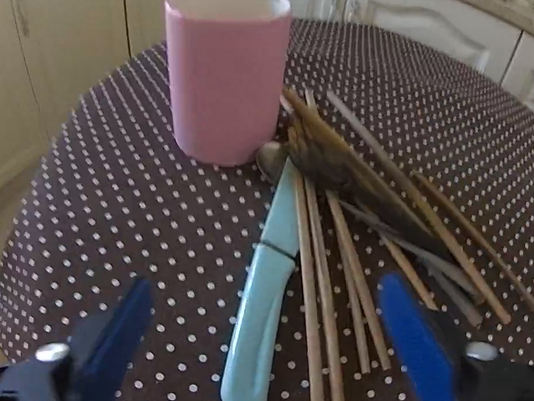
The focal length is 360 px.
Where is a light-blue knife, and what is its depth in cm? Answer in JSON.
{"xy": [263, 297], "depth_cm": 18.0}
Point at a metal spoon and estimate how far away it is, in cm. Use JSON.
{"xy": [271, 158], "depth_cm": 25.4}
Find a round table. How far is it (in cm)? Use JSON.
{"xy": [123, 203], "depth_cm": 22.8}
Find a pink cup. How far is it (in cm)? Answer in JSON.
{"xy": [226, 75], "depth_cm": 21.3}
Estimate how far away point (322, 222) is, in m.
0.227
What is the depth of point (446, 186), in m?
0.268
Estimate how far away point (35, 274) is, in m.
0.183
